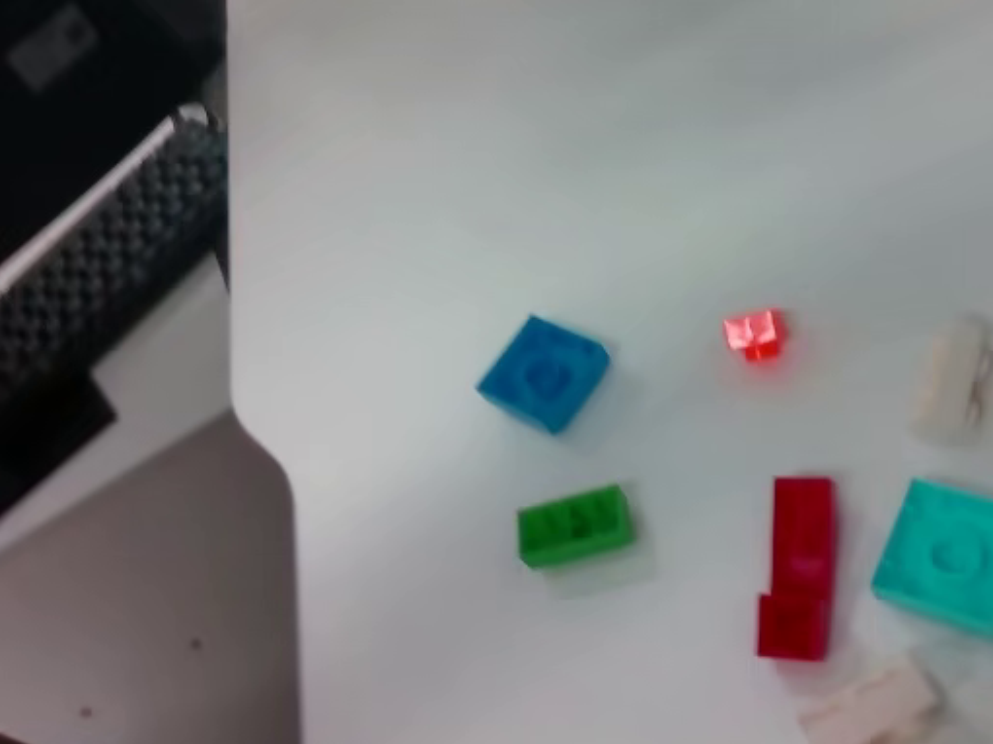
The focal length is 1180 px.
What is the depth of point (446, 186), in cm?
45.7
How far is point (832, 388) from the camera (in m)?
0.339
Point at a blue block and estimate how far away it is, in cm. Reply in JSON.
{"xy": [542, 371], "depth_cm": 37.1}
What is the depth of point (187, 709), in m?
0.895
